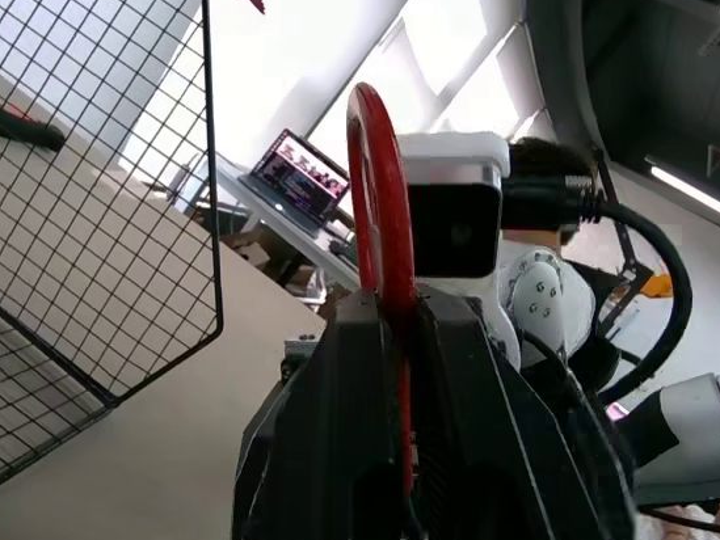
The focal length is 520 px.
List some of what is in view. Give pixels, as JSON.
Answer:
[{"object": "ring", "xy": [377, 199]}]

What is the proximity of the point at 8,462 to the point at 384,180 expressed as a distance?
0.653ft

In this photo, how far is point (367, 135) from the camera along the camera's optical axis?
0.091 metres

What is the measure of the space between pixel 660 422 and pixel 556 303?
11.5 cm

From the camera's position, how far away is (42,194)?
1.420ft

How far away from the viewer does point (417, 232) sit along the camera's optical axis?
6.93 inches

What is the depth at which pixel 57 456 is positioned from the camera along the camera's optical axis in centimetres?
21.3

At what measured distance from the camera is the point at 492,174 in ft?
0.538

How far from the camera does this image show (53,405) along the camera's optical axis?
0.238 meters

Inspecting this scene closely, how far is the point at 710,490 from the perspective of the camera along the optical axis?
28.4 centimetres

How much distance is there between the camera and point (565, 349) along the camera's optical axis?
267 millimetres

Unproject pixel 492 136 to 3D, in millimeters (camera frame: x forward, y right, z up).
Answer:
(173, 44, 44)

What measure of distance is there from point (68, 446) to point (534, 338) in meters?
0.220

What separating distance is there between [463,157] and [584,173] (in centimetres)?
6.3

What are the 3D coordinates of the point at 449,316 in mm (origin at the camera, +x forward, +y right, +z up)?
(79, 14, -7)

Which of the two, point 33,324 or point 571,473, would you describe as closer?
point 571,473

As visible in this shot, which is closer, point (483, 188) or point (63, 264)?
point (483, 188)

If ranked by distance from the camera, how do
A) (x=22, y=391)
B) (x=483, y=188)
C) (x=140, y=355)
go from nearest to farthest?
(x=483, y=188) < (x=22, y=391) < (x=140, y=355)
